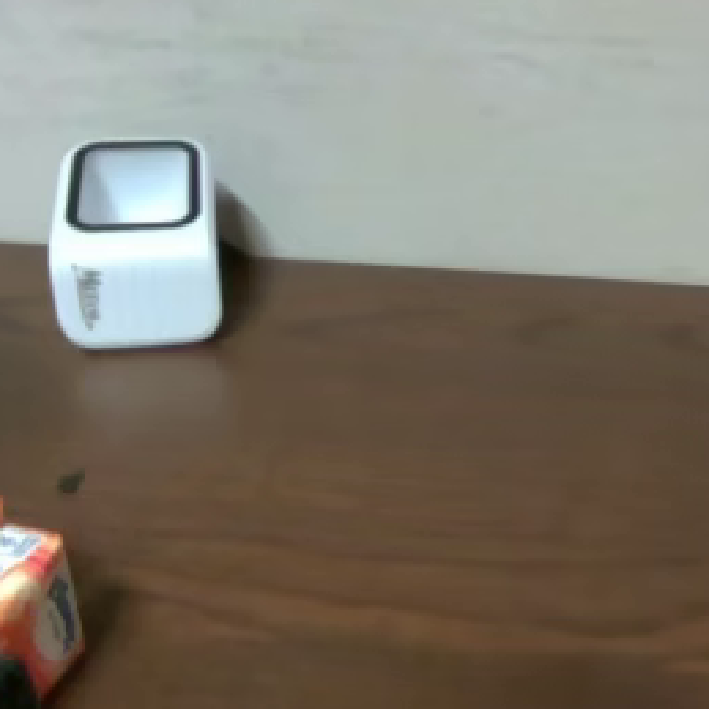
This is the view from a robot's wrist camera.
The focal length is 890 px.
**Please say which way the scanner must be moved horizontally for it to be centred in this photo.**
right

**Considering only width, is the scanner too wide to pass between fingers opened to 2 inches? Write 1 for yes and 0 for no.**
1

